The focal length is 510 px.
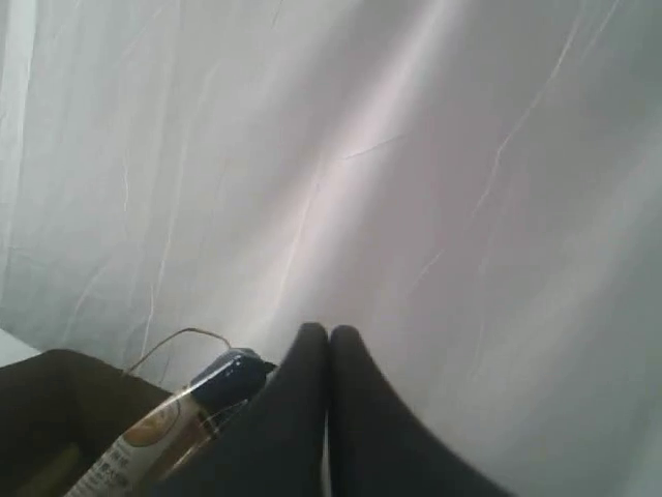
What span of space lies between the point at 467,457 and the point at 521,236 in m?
0.28

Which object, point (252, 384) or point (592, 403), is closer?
point (252, 384)

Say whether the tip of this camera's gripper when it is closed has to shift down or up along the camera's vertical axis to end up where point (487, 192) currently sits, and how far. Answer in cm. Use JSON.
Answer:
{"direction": "up", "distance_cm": 7.5}

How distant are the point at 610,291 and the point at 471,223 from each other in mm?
162

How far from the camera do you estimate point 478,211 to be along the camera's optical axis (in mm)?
586

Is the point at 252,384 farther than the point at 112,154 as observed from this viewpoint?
No

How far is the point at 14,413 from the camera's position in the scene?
409mm

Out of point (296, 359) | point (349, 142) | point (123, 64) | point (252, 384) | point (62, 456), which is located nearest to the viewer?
point (296, 359)

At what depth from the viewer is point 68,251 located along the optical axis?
88.3cm

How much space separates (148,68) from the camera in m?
0.74

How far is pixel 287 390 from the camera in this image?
3.37 inches

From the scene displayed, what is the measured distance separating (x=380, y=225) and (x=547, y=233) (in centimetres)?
19.2

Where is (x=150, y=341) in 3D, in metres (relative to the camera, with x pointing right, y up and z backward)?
(-0.264, -0.179, -0.827)

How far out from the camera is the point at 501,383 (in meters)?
0.60

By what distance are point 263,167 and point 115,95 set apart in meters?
0.27

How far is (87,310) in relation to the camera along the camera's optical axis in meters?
0.89

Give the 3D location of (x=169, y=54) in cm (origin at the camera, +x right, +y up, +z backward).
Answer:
(-20.6, 24.9, -72.7)

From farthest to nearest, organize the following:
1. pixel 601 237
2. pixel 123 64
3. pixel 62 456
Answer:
pixel 123 64 > pixel 601 237 > pixel 62 456

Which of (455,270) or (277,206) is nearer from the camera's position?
(455,270)

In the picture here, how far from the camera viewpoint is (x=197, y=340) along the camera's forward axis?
30.72 inches

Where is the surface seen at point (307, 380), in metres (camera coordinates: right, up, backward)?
(-0.001, -0.026, -0.089)

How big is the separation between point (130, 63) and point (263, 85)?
22.3 centimetres

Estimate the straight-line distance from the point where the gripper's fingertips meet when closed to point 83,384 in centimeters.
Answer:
40.1

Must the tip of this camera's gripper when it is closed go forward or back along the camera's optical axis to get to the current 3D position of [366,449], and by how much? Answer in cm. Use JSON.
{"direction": "back", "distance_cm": 5.1}

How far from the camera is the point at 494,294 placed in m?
0.59

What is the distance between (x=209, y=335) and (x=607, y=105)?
23.57 inches

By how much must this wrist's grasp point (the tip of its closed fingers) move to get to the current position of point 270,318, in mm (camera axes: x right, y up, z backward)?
(-62, -92, -592)
